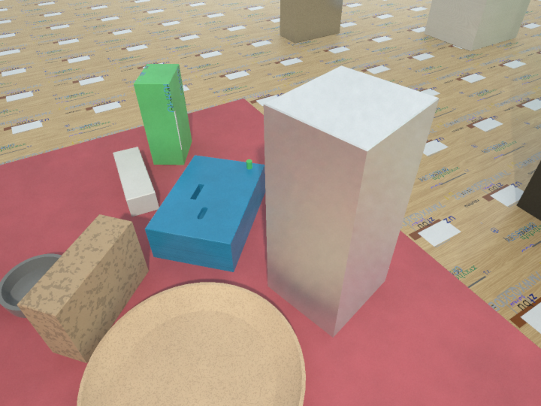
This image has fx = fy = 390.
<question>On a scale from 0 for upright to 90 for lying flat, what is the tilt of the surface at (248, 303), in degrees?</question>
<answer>57</answer>
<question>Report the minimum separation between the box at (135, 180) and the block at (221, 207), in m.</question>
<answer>0.03</answer>
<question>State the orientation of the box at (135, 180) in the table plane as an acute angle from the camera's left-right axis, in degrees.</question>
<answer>65</answer>
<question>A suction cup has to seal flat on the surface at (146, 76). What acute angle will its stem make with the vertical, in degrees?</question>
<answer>0</answer>
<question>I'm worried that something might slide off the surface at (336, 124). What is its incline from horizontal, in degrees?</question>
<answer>0</answer>
